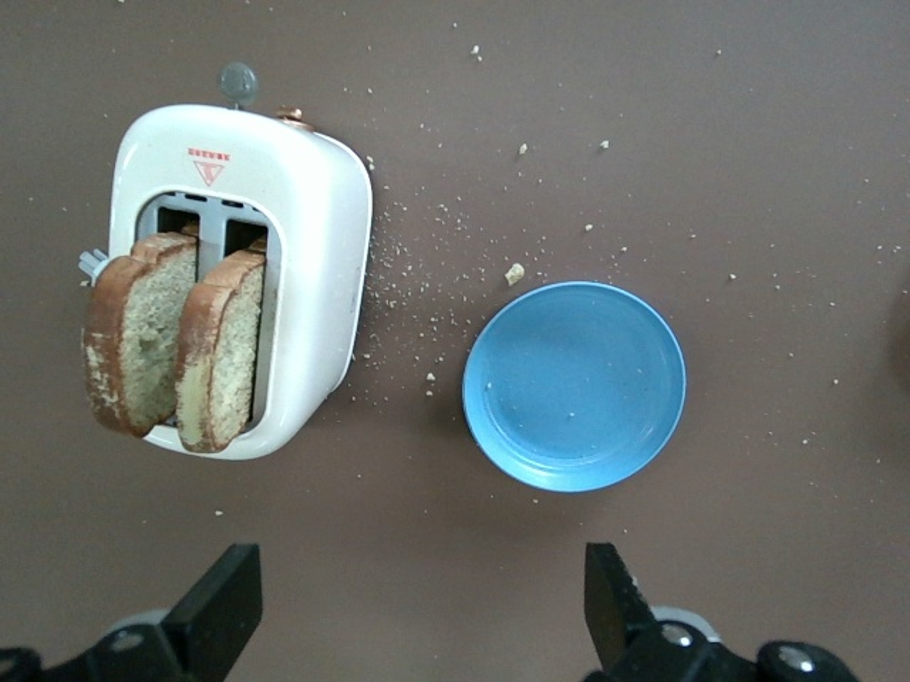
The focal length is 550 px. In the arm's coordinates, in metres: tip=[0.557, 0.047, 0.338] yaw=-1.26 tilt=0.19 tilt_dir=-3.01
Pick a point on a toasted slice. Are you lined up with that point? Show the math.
Toasted slice: at (140, 291)
Spot straight below the gripper: (460, 309)
Offset right in the image ≈ -0.158 m
Offset up in the image ≈ 0.058 m
Image right, in the arm's axes = (cos(yaw), sin(yaw)) = (cos(-1.26), sin(-1.26)) = (0.306, -0.952)
Image up, in the arm's axes = (-sin(yaw), cos(yaw)) = (0.952, 0.306)
Move = offset right · image right + offset up · image up = -0.158 · (0.306, -0.952) + 0.058 · (0.952, 0.306) = (0.007, 0.168) m
New position = tip + move = (0.557, 0.047) + (0.007, 0.168) = (0.564, 0.215) m
Distance to move = √(0.007² + 0.168²) = 0.168 m
Lined up (within 0.02 m)? 0.168 ≥ 0.02, so no
